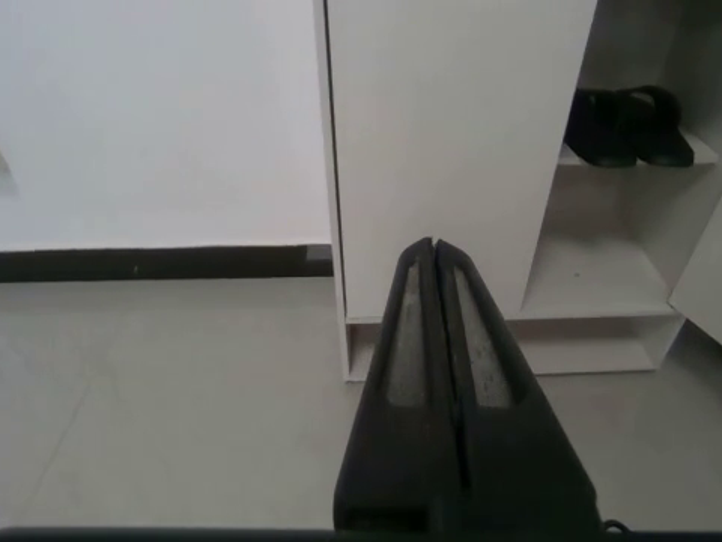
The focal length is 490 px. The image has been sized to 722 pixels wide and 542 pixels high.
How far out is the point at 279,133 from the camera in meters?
0.78

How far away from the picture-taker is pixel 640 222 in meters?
0.78

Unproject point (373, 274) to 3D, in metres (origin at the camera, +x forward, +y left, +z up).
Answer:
(0.608, -0.016, -0.005)

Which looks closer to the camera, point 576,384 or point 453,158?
point 453,158

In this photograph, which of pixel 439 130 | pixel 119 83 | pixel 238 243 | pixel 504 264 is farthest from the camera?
pixel 238 243

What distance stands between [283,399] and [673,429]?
58.2 centimetres

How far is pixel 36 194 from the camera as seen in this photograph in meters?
0.85

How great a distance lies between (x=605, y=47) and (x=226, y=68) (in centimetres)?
54.7

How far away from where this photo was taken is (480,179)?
53.1cm

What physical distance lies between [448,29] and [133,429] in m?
0.66

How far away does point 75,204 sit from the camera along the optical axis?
0.86 m

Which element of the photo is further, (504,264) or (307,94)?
(307,94)

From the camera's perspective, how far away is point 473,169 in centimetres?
52.3

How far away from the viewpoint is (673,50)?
0.68 meters

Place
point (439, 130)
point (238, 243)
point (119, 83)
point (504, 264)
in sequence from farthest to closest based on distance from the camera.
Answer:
1. point (238, 243)
2. point (119, 83)
3. point (504, 264)
4. point (439, 130)

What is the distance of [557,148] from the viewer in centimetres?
50.9

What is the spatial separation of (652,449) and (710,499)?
89 millimetres

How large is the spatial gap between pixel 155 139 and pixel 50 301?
379 millimetres

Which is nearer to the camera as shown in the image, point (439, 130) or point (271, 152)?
point (439, 130)

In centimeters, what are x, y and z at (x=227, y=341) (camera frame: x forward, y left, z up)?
(83.8, 22.0, -11.7)

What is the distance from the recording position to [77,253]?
3.002 feet

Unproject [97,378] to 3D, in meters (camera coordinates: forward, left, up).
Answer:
(0.798, 0.411, -0.168)

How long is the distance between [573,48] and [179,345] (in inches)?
28.01
